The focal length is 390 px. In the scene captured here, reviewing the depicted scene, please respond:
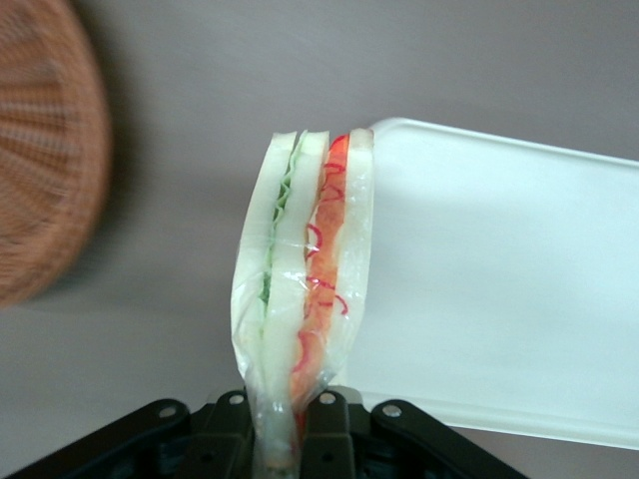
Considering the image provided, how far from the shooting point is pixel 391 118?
0.292 metres

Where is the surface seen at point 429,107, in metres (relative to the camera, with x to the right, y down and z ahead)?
(0.081, -0.103, 0.290)

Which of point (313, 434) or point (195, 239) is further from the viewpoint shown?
point (195, 239)

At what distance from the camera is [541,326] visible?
347 millimetres

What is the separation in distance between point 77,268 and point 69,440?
0.191m

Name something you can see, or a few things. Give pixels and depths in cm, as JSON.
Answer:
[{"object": "sandwich", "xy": [300, 279], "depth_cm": 13.3}, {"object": "cream tray", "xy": [499, 279], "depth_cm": 33.2}, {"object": "reddish-brown wicker basket", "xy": [40, 150], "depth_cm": 28.3}]

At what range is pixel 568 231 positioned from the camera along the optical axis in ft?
1.048

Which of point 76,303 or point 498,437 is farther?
point 498,437

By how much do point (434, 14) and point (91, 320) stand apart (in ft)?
1.228

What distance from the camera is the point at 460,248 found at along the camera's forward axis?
0.323 metres

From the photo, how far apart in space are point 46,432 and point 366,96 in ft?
1.437

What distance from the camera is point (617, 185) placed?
0.308 metres

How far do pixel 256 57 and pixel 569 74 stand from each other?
0.756 ft

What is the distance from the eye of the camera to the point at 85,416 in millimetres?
377

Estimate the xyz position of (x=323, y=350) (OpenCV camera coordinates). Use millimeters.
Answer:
(1, 35, 127)

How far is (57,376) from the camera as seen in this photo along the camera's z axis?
0.363 m

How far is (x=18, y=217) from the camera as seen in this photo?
11.73 inches

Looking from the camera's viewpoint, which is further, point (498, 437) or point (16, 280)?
point (498, 437)
